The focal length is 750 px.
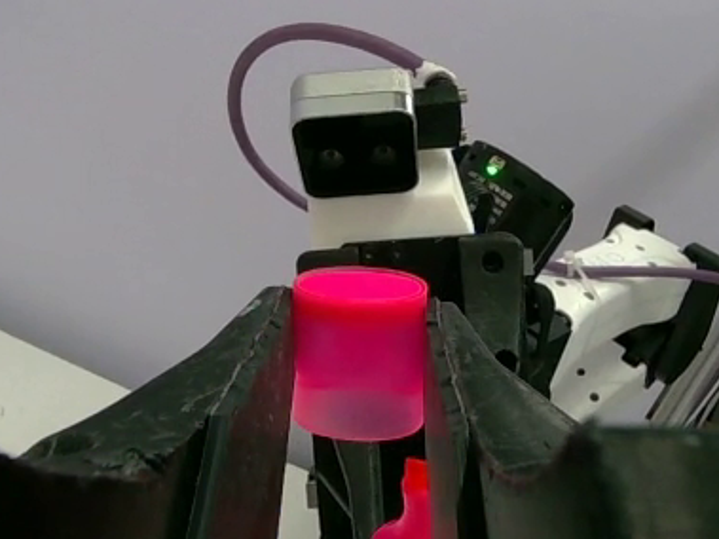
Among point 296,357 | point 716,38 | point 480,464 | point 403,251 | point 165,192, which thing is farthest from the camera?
point 165,192

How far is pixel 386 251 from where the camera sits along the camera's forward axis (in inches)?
10.18

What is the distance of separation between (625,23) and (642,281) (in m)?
0.346

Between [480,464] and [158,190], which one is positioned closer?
[480,464]

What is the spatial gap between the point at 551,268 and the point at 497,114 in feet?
1.088

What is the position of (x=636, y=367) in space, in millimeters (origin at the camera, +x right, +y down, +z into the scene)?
(210, 74, 561)

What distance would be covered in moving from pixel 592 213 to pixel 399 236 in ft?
1.809

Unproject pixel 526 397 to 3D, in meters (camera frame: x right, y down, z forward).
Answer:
(0.021, 0.016, 0.093)

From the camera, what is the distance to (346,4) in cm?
73.6

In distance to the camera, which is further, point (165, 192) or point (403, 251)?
point (165, 192)

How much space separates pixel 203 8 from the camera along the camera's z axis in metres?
0.752

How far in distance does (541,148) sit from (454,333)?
2.177ft

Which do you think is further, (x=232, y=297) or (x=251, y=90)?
(x=232, y=297)

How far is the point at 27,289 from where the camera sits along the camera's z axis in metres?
0.850

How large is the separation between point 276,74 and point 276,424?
71.8 centimetres

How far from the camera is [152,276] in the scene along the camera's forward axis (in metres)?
0.836

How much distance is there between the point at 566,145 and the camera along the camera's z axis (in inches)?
29.67

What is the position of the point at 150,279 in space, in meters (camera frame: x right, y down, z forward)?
(-0.231, 0.011, 0.838)

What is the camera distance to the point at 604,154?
2.473 ft

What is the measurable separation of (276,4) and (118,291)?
14.13 inches

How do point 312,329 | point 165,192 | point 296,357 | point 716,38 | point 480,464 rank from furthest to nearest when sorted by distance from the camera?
point 165,192 > point 716,38 > point 312,329 > point 296,357 > point 480,464

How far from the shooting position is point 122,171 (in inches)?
31.74

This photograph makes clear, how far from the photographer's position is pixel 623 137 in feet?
2.452
